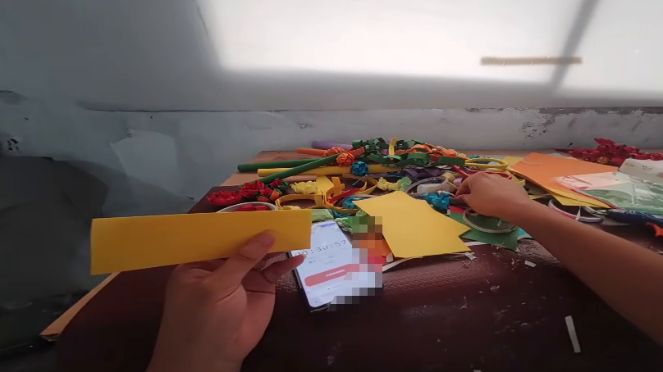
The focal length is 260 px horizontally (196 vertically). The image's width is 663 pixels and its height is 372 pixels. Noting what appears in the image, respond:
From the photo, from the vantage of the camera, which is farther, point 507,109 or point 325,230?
point 507,109

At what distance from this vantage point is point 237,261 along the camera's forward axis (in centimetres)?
23.1

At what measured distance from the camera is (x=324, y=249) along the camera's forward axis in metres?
0.329

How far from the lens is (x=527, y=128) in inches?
27.72

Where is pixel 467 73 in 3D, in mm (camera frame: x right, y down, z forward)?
(363, -410, 620)

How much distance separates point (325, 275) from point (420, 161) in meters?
0.330

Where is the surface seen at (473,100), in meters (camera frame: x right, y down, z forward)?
(0.412, -0.337, 0.669)

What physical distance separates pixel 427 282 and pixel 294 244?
0.149 meters

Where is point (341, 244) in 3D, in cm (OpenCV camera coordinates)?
(1.4, 9.6, 33.1)

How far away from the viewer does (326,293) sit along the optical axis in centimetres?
26.2

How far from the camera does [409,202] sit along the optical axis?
15.71 inches

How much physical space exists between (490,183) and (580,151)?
0.601m

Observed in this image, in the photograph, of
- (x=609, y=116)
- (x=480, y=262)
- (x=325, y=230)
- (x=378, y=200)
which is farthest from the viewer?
(x=609, y=116)

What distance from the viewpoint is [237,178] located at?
23.78 inches

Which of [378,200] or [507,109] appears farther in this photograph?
[507,109]

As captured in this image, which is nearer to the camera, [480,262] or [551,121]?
[480,262]

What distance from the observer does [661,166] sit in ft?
1.318

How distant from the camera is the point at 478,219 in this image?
36.1 cm

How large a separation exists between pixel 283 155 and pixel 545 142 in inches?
33.25

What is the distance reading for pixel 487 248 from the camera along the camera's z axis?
0.296m

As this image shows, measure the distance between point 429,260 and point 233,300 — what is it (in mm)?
198

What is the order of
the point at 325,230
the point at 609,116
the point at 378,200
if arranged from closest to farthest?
the point at 325,230, the point at 378,200, the point at 609,116

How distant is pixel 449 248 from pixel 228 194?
1.171 ft
